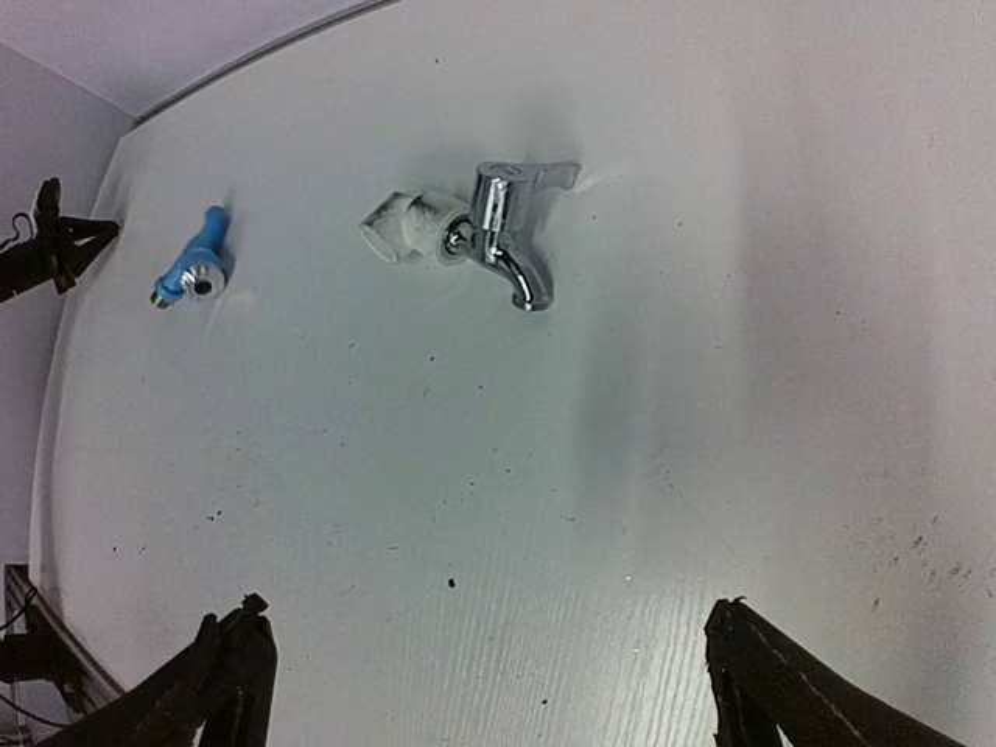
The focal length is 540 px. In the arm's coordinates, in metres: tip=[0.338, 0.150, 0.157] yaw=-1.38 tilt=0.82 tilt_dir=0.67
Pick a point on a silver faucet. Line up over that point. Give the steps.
Silver faucet: at (486, 234)
Going straight down, the gripper lands at: (644, 559)
Error right in the picture ≈ -0.063 m
Error up in the picture ≈ 0.162 m
Picture right, in the arm's axes = (cos(yaw), sin(yaw)) = (cos(-1.38), sin(-1.38)) = (0.190, -0.982)
Picture up, in the arm's axes = (-sin(yaw), cos(yaw)) = (0.982, 0.190)
Move = error right × picture right + error up × picture up = -0.063 × (0.190, -0.982) + 0.162 × (0.982, 0.190) = (0.147, 0.093) m
Target = tip + move = (0.338, 0.150) + (0.147, 0.093) = (0.485, 0.243) m
Distance to move = √(0.147² + 0.093²) = 0.174 m
Lined up before the move (within 0.02 m)? 0.174 ≥ 0.02, so no
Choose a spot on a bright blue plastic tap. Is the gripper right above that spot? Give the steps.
Bright blue plastic tap: at (195, 276)
Going straight down, the gripper lands at: (644, 559)
Error right in the picture ≈ -0.346 m
Error up in the picture ≈ 0.209 m
Picture right, in the arm's axes = (cos(yaw), sin(yaw)) = (cos(-1.38), sin(-1.38)) = (0.190, -0.982)
Picture up, in the arm's axes = (-sin(yaw), cos(yaw)) = (0.982, 0.190)
Move = error right × picture right + error up × picture up = -0.346 × (0.190, -0.982) + 0.209 × (0.982, 0.190) = (0.139, 0.379) m
Target = tip + move = (0.338, 0.150) + (0.139, 0.379) = (0.477, 0.529) m
Distance to move = √(0.139² + 0.379²) = 0.404 m
Lined up (within 0.02 m)? 0.404 ≥ 0.02, so no
